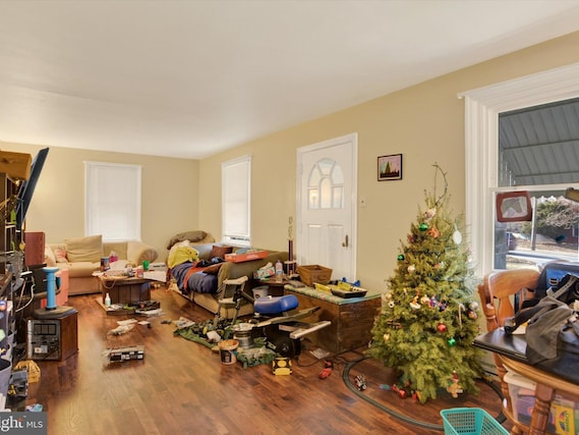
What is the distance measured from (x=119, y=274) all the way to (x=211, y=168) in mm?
3163

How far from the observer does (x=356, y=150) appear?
3.85m

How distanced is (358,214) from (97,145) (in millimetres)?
4993

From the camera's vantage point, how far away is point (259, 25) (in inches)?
90.6

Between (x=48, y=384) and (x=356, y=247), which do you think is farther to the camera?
(x=356, y=247)

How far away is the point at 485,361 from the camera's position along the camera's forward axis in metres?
2.75

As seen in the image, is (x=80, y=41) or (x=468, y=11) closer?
(x=468, y=11)

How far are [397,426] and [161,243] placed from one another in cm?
637

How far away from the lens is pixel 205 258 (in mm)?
6019

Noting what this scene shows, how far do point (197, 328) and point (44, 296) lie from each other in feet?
4.76

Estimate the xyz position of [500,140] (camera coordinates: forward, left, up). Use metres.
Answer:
(2.75, -1.70, 0.62)

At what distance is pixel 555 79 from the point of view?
236cm

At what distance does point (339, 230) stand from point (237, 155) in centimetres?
291

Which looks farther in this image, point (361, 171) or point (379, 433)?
point (361, 171)

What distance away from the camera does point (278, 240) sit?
5.15 meters

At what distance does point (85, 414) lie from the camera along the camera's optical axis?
7.42 feet

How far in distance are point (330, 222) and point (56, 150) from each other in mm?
5294

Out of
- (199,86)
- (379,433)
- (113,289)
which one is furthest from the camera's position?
(113,289)

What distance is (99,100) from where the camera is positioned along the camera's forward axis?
3.86m

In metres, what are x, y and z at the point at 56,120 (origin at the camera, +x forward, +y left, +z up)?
(4.70, 3.06, 1.27)

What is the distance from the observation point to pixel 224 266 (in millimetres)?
4188

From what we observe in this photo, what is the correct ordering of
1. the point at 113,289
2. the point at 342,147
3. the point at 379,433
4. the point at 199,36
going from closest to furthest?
the point at 379,433, the point at 199,36, the point at 342,147, the point at 113,289

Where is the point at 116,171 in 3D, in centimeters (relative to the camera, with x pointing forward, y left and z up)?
(696, 339, 90)
